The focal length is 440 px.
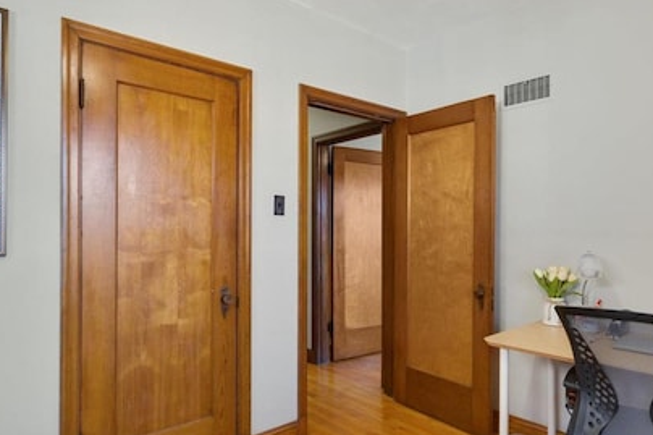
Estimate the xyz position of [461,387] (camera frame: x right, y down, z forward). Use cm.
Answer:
(91, 114, 287)

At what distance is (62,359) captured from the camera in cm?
205

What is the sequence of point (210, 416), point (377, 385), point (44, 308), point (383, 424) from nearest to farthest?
1. point (44, 308)
2. point (210, 416)
3. point (383, 424)
4. point (377, 385)

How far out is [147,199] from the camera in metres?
2.31

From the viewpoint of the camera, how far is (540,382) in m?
2.68

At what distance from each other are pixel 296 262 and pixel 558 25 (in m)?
2.19

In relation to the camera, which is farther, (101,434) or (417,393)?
(417,393)

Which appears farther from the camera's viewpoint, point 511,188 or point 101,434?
point 511,188

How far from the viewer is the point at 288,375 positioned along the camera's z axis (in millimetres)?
2768

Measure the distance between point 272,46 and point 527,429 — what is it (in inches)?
114

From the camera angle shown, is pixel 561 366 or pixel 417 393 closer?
pixel 561 366

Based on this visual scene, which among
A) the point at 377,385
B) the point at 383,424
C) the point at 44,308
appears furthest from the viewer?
the point at 377,385

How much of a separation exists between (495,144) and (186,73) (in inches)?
73.5

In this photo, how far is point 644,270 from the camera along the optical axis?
7.32 feet

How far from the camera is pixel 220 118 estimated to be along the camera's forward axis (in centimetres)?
256

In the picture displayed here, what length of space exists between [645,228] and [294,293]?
2038mm

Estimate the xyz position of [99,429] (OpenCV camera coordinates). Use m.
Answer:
(-1.04, 0.99, 2.13)

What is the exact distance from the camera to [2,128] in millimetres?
1940

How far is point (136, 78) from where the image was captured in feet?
7.57

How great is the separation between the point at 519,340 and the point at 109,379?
2026mm

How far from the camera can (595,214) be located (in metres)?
2.45

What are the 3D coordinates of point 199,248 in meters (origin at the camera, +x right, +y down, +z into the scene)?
(-0.67, 0.17, 2.47)

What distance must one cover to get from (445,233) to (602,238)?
975 mm
